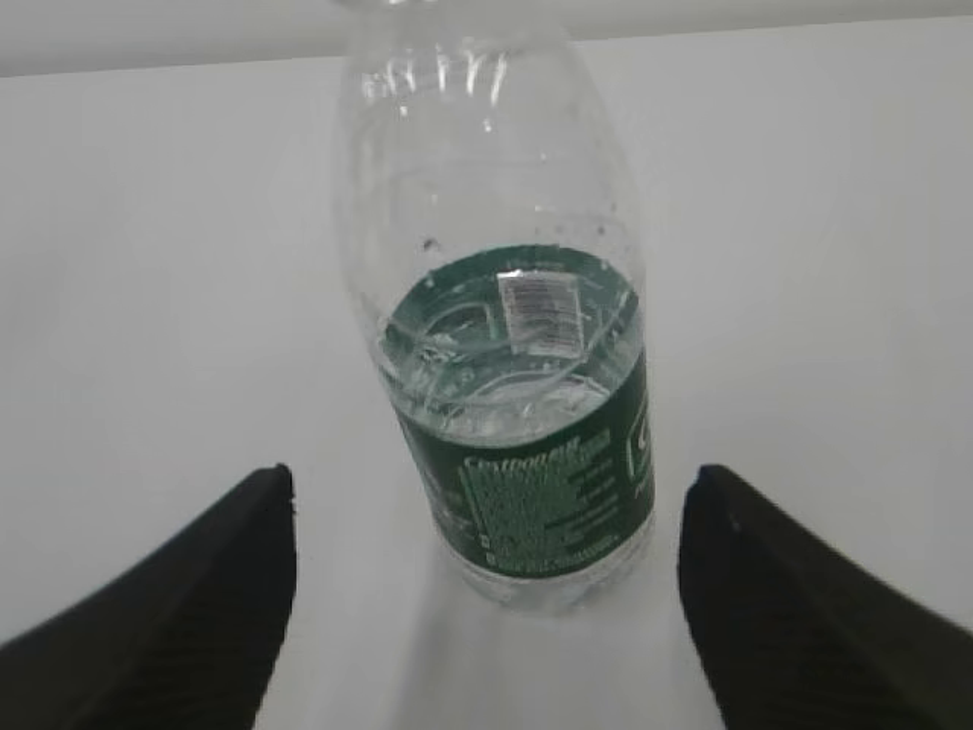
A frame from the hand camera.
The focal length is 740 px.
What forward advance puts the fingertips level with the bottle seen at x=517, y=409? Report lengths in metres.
0.026 m
